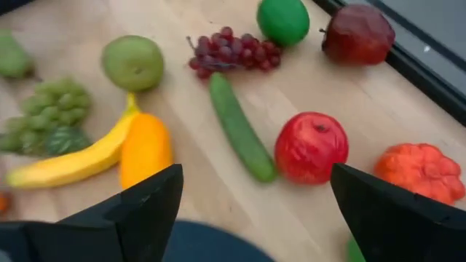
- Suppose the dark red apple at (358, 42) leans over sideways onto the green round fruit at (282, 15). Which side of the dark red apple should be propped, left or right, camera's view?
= left
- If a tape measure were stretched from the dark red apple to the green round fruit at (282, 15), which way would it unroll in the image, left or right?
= left
